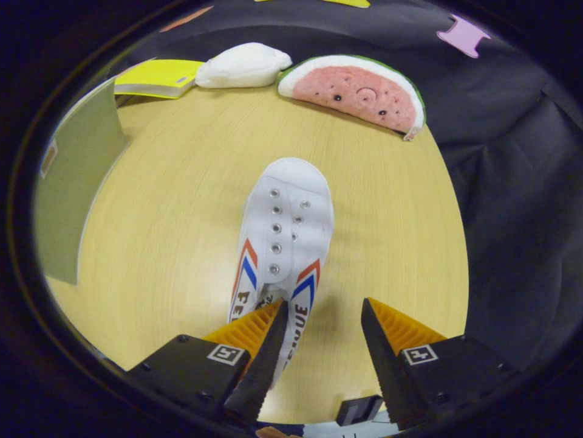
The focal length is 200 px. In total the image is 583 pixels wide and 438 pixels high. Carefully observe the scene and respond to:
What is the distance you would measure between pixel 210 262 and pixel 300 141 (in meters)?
0.22

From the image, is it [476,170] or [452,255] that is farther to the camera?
[476,170]

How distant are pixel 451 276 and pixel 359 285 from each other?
18.1 cm

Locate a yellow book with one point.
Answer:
(154, 76)

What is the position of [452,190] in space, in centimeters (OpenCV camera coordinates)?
(33.6, -7.4, 30.6)

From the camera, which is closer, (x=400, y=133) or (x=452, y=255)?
(x=452, y=255)

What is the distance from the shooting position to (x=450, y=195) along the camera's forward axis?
29.8 cm

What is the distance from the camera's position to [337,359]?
0.15 meters

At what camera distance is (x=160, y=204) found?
7.54 inches

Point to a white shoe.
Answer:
(288, 224)

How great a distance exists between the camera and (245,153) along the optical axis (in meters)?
0.24

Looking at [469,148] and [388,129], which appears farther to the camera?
[469,148]

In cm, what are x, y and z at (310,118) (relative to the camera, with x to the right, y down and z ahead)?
(2.5, -20.1, 30.1)

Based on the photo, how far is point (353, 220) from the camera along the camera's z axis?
0.23 m

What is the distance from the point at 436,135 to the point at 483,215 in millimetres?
407

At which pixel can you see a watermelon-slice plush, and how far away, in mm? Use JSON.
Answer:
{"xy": [357, 92], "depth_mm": 252}

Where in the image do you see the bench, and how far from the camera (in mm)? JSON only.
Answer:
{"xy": [175, 201], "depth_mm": 197}

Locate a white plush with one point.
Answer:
(242, 66)

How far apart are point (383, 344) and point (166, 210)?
24.0cm

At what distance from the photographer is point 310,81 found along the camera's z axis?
0.25 m

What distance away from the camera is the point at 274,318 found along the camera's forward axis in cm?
11.6

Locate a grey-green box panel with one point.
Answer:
[75, 189]

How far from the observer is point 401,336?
79 millimetres
